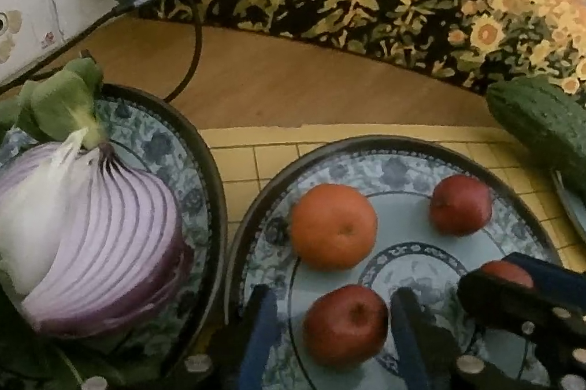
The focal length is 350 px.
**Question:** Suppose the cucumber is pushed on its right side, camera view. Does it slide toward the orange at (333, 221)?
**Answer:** yes

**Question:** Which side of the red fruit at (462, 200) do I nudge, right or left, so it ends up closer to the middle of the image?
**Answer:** right

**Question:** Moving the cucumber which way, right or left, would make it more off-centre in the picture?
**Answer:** right

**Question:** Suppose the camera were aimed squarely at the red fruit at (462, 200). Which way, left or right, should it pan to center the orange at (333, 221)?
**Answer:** left

